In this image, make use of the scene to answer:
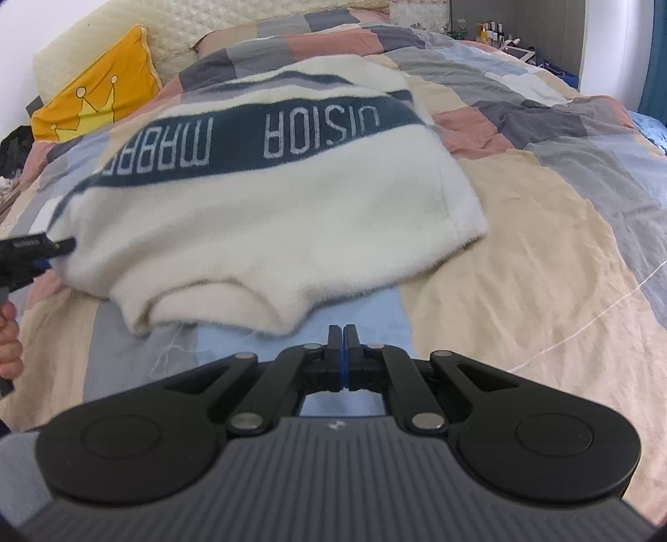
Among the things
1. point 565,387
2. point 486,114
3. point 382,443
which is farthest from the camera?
point 486,114

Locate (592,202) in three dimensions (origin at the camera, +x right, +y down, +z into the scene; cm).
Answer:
(28.1, -6.2, 25.7)

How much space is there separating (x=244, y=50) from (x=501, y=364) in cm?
89.7

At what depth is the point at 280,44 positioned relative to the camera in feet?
2.232

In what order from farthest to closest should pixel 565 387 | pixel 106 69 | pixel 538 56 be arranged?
pixel 538 56, pixel 106 69, pixel 565 387

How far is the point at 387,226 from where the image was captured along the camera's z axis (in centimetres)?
24.3

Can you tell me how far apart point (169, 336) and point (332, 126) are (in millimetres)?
265

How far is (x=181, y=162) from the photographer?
0.294m

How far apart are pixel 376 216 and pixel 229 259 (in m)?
0.128

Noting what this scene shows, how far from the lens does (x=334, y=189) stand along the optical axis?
0.270 metres

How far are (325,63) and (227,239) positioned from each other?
30.8 cm

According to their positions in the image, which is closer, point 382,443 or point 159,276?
point 382,443

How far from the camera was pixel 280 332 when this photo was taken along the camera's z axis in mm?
211

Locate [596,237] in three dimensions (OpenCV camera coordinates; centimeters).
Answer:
(25.1, -2.0, 22.6)

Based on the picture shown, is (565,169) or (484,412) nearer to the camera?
(484,412)

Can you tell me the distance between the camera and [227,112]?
0.308m

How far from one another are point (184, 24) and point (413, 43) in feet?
2.674

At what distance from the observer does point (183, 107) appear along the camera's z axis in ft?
1.024

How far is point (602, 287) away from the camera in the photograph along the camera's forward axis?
19.5cm

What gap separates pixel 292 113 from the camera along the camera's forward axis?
317mm

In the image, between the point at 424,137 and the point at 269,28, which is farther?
the point at 269,28

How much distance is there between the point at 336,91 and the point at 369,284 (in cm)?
25.1

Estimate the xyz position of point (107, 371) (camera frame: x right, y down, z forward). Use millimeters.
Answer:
(-208, 101, 203)
